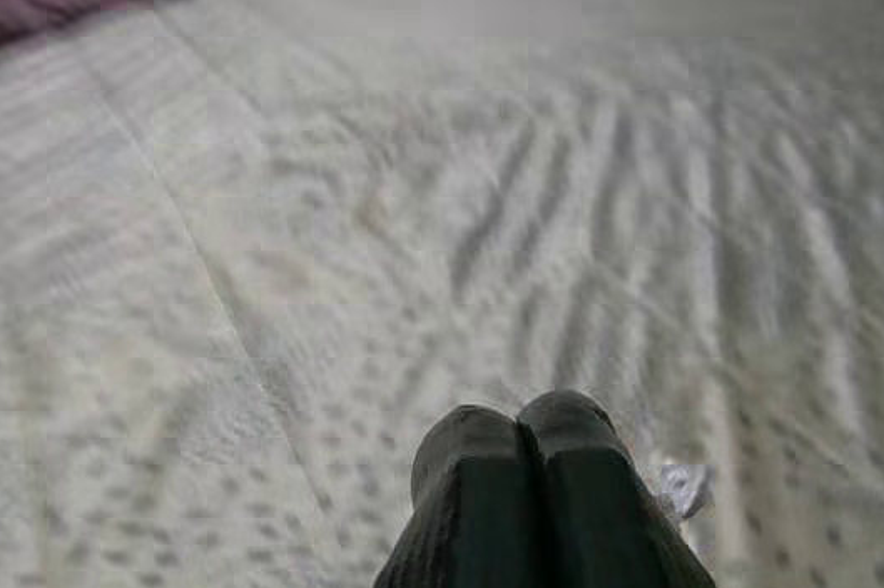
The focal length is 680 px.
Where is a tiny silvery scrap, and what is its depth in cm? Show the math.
Pixel: (682, 486)
Edge pixels: (659, 489), (709, 497)
Apparent size = √((709 − 659)² + (497 − 489)²) = 51 px
Physical size ≈ 1.9 cm
Depth = focal length × physical size ÷ apparent size = 680 × 1.9 ÷ 51 = 25.3 cm
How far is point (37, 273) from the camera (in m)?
0.363
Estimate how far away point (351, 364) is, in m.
0.313
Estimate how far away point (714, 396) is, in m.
0.305
